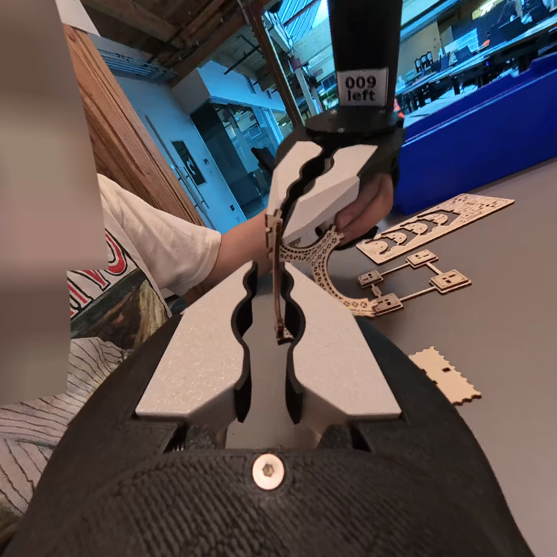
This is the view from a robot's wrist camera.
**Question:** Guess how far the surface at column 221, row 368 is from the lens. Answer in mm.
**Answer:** Looks like 73 mm.

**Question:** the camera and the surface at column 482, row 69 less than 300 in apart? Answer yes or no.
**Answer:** yes

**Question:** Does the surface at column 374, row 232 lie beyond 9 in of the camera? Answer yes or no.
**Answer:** yes

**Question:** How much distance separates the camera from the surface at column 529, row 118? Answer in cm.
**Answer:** Close to 34.9 cm.

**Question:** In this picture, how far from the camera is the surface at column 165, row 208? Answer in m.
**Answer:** That's 0.871 m.

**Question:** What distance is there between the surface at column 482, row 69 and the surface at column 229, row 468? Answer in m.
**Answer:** It's about 4.889 m.

